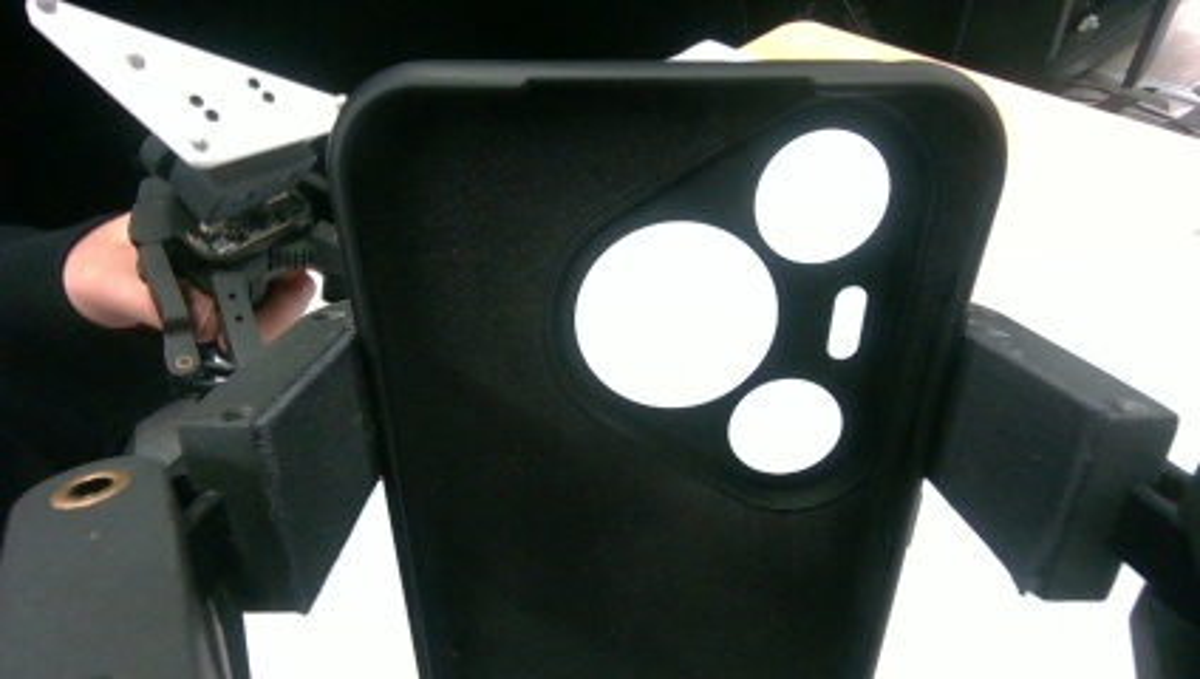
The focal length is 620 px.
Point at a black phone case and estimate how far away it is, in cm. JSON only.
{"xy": [615, 558], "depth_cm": 9.6}
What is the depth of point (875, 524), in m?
0.093
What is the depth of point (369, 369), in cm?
8.7
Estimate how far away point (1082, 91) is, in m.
1.350
